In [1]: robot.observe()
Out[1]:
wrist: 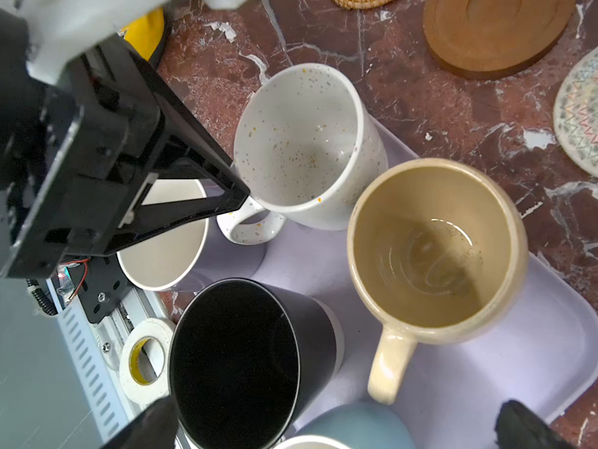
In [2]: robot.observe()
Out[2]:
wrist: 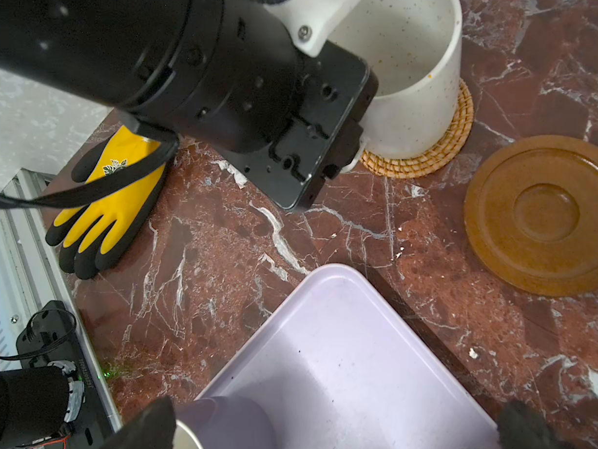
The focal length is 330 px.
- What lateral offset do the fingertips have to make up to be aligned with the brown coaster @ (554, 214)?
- 15.6 centimetres to the right
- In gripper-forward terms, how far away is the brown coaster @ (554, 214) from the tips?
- approx. 15.1 centimetres
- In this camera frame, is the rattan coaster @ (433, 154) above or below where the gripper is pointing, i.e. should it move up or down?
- up
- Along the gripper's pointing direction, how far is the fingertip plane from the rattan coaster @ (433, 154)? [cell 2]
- approx. 20.7 centimetres
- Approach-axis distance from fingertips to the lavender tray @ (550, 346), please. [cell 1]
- approx. 9.9 centimetres
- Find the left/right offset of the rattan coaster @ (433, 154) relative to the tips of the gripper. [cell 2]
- 8.1 centimetres to the right
